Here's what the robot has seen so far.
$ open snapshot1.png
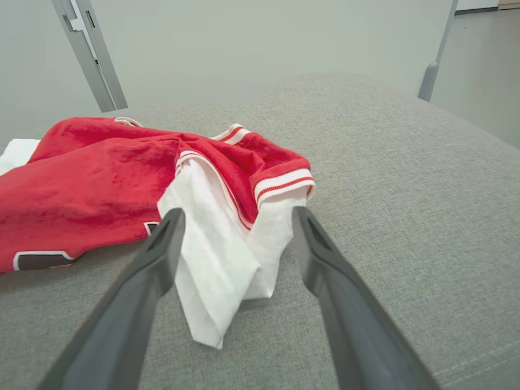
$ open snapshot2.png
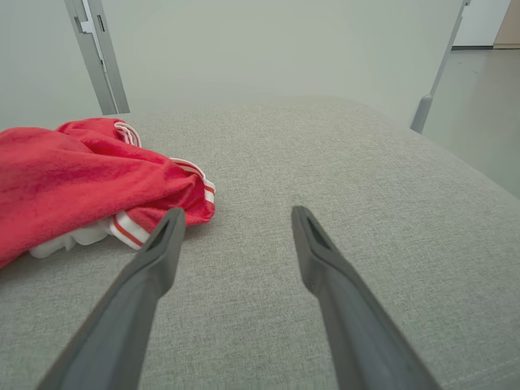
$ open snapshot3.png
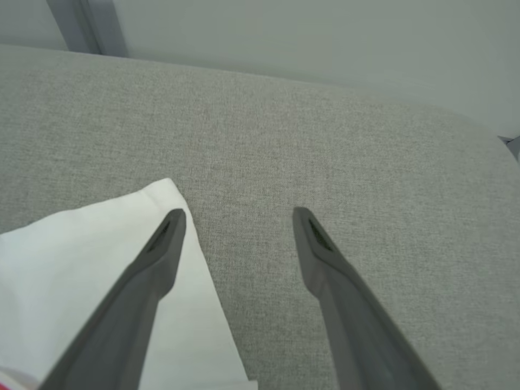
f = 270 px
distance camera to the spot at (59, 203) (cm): 13.7
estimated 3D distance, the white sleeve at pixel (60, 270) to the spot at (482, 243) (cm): 27.6
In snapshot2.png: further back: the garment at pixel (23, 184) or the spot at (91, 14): spot at (91, 14)
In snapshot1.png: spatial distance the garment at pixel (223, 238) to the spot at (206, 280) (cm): 2.5
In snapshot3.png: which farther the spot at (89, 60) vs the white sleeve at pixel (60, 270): spot at (89, 60)
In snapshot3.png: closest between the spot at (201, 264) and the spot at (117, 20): spot at (201, 264)
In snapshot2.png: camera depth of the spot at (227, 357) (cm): 16.3
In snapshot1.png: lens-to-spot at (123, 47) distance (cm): 62.4
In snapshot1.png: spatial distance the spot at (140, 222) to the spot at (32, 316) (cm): 9.5
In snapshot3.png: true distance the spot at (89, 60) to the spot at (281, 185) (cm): 17.5
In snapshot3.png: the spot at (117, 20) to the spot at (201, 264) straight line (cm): 47.1
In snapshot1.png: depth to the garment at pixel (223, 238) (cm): 15.6
